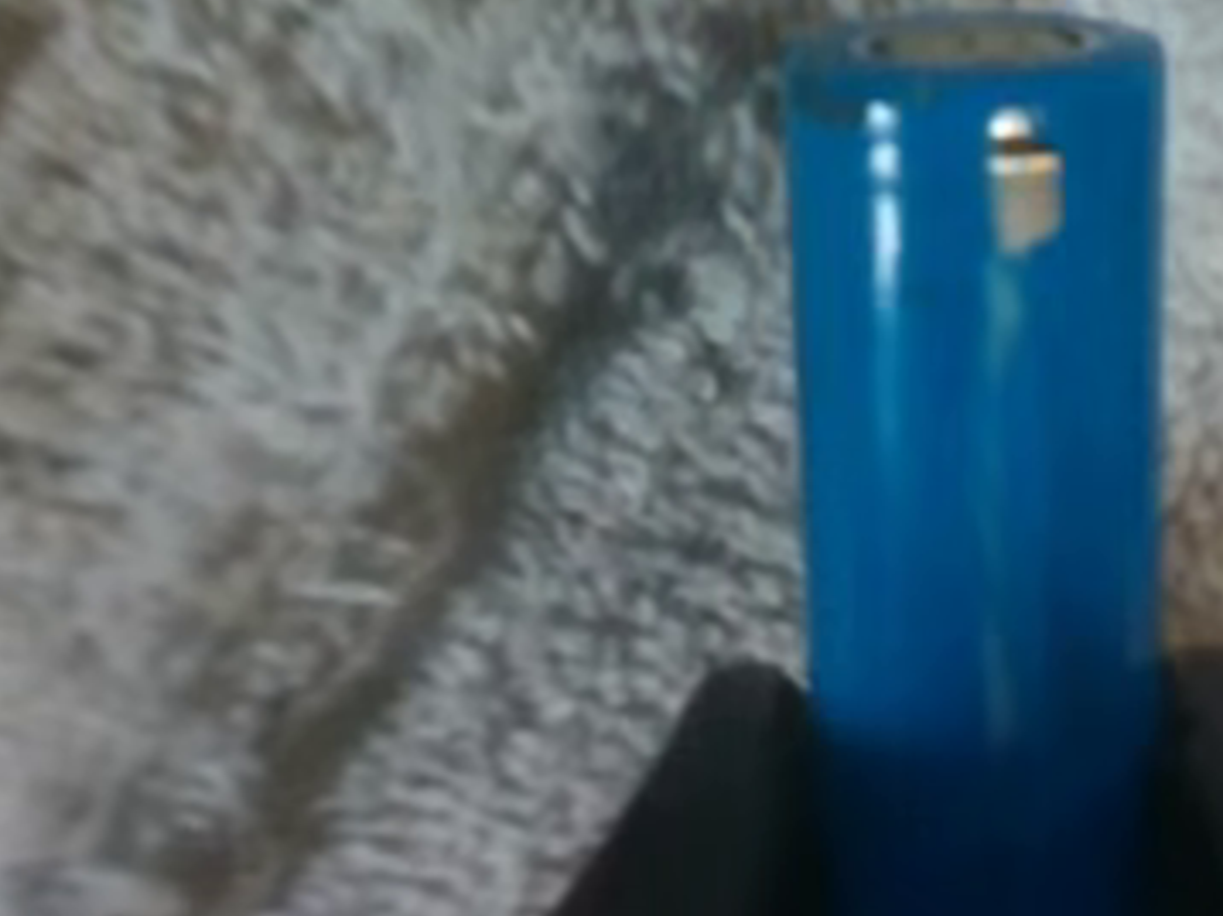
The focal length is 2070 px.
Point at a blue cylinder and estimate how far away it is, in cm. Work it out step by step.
Position in the image: (971, 158)
Edges: (804, 488), (1156, 488)
Span in pixels = 1156 - 804 = 352 px
Physical span: about 1.5 cm
Depth = focal length * physical span / span in pixels = 2070 * 1.5 / 352 = 8.8 cm
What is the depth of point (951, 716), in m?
0.087
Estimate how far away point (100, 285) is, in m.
0.122
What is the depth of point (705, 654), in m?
0.129
